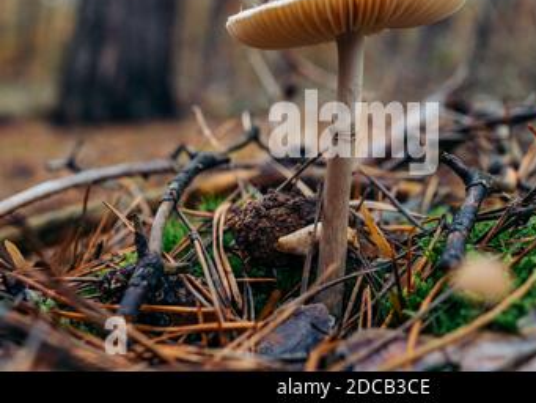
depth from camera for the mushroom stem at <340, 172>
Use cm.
21.5 cm
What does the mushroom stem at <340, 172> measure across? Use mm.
6 mm
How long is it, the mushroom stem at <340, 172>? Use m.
0.080 m
